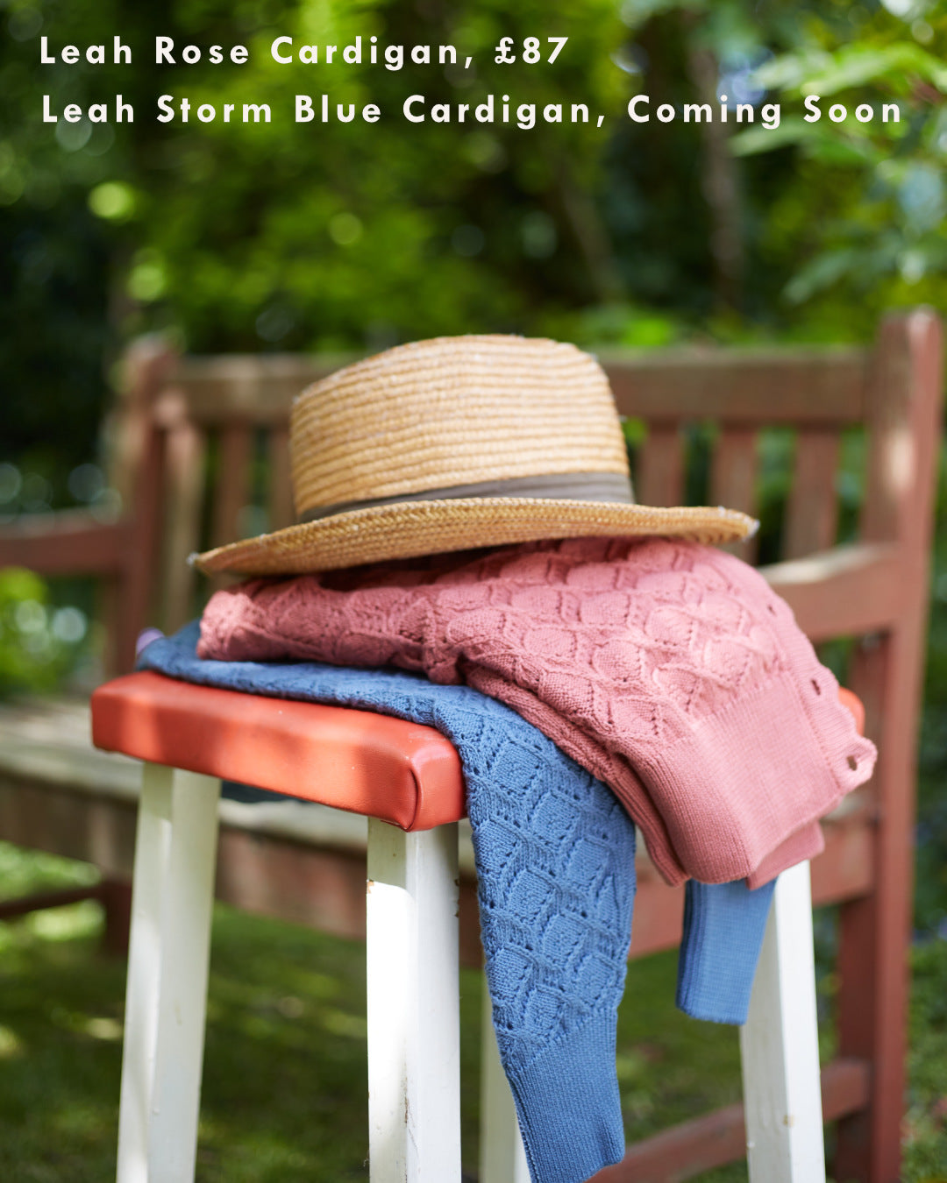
**Taking depth into account, what's the distance between the orange leather stool seat seen at x=284, y=747 and the grey hat band seen at x=506, y=489? (in centimetres) Roughly is fine.**
Around 21cm

**dist the leah rose cardigan, £87 seen at x=605, y=680 to the straw hat brim seen at x=462, y=530? (in centimetres) Roughly is fine.**
Around 13cm

**What's the as-the-crow-flies distance from the spot at pixel x=535, y=465 to the spot at pixel x=729, y=833? (in centimetres) Roughly is fine.**
Around 26cm

**the depth at the leah rose cardigan, £87 seen at x=605, y=680? (in centimetres) Roughly is fine.**
Around 106cm

**Estimate how far from the lens the orange leather stool seat is. (in centimetres) Roughly is fine.**
Around 109cm

**What is the distance between the camera and the spot at pixel x=535, y=465? (in centimetres) Roughly is fine.**
Around 118cm

**Kindly provide the distance between the spot at pixel x=578, y=887 and the spot at pixel x=420, y=988. (in centimetres) Roughly is fine.**
Around 10cm

**How much distance separates the camera from the grey hat band? (in centimetres) Roughly is fine.**
Around 117cm

